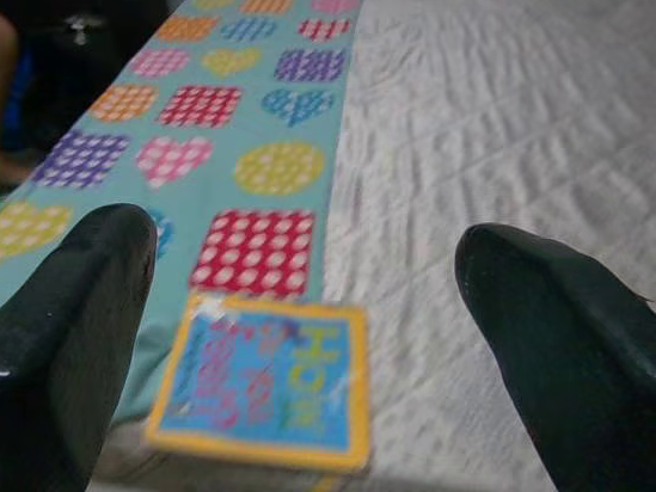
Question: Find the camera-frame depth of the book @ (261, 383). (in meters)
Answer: It's roughly 0.456 meters from the lens.

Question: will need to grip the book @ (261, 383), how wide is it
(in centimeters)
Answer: Approximately 19.3 centimeters.

